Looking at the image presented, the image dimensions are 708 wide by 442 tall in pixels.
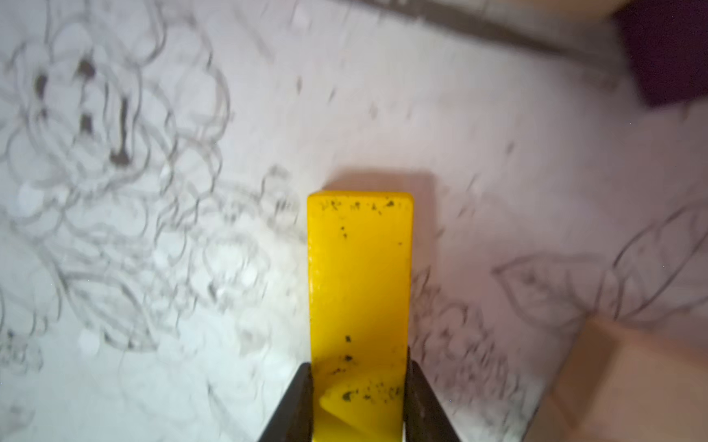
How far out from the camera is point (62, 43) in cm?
9.4

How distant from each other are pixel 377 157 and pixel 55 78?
114 millimetres

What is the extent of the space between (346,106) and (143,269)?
0.310ft

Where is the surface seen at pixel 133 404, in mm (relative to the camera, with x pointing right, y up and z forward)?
(-94, -73, 118)

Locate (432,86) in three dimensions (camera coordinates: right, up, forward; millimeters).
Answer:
(23, 37, 80)

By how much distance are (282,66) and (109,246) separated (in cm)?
9.1

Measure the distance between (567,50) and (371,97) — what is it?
55mm

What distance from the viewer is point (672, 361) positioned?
0.072 metres

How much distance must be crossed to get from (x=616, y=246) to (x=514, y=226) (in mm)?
30

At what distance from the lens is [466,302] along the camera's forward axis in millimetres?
91

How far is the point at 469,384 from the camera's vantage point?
96 mm

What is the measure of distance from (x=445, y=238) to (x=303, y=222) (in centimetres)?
4.7

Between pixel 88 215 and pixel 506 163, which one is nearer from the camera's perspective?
pixel 506 163

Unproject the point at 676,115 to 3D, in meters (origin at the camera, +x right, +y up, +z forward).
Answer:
(0.089, 0.027, 0.074)

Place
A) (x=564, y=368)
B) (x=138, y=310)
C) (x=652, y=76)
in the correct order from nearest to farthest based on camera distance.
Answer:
(x=652, y=76) < (x=564, y=368) < (x=138, y=310)

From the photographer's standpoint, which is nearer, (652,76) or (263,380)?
(652,76)

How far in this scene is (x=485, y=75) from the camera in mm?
78

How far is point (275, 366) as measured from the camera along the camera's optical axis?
0.345ft

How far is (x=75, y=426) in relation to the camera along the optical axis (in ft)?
0.409

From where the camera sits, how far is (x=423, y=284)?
91 millimetres

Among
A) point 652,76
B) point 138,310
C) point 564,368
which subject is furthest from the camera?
point 138,310

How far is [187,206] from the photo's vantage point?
3.87 inches

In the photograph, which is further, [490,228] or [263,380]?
[263,380]
